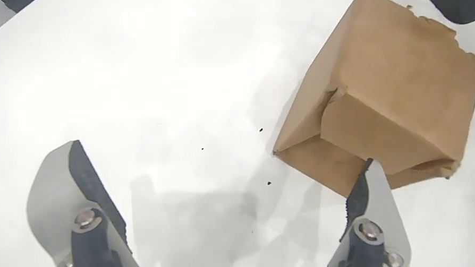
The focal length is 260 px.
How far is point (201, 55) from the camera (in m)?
0.206
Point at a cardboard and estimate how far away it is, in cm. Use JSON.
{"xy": [389, 90], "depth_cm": 10.7}
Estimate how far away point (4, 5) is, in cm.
91.7
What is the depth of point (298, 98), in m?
0.181
